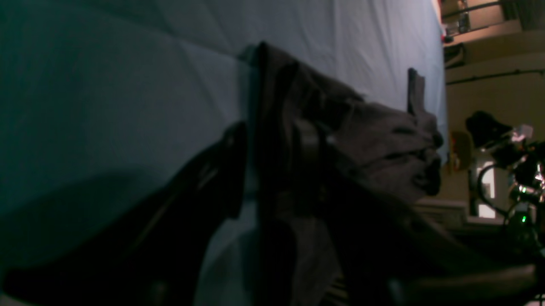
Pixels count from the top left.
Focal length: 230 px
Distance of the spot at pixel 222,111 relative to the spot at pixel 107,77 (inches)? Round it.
~2 in
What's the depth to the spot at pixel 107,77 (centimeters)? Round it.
~10 cm
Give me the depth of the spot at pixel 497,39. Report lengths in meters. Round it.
~2.44 m
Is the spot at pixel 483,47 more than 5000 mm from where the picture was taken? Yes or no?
no
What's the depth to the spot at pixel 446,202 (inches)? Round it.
~35 in
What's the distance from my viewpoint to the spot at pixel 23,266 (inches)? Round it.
~3 in
